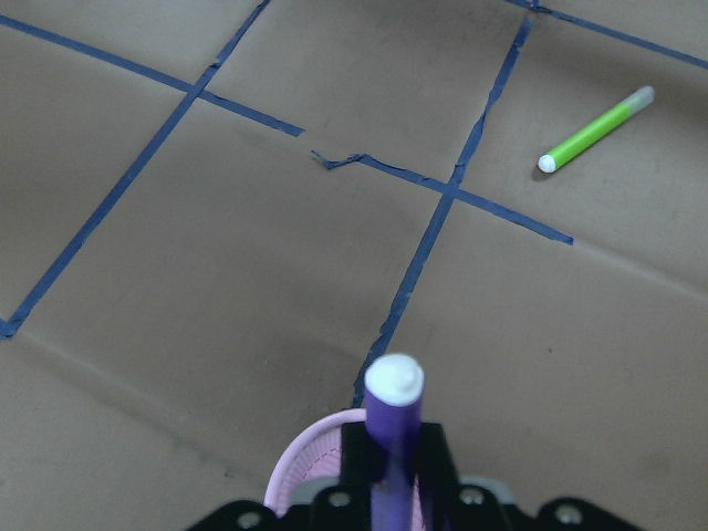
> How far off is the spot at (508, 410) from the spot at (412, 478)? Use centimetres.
20.9 cm
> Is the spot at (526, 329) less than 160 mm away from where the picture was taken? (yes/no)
no
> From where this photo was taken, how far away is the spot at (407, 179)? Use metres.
0.414 m
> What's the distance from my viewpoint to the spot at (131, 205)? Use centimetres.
39.8 cm
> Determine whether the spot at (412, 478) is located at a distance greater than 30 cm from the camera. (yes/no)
no
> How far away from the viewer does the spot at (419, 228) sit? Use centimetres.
39.6 cm
